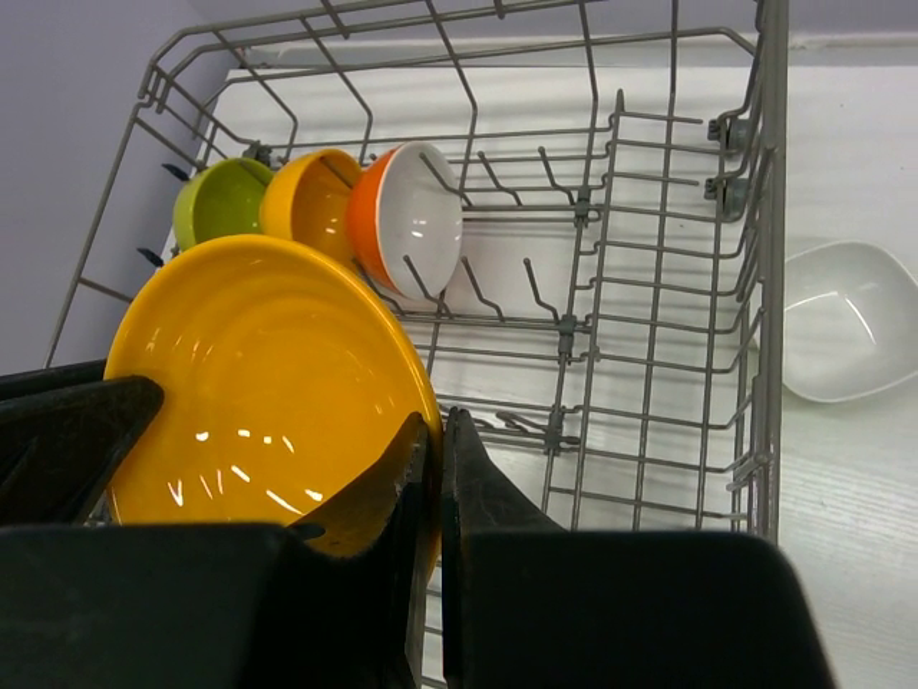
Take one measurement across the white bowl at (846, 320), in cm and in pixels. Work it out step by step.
Actual size ≈ 10.8 cm
Edge pixels: (850, 241), (850, 401)
Size in pixels = 401 − 241 = 160 px
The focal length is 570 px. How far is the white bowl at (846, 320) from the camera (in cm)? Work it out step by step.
Depth = focal length × actual size / size in pixels = 570 × 10.8 / 160 = 38.5 cm
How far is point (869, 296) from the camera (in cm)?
38.4
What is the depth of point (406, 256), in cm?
39.4
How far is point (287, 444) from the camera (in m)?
0.187
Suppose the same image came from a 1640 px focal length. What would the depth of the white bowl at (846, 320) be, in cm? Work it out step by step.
Depth = focal length × actual size / size in pixels = 1640 × 10.8 / 160 = 110.7 cm
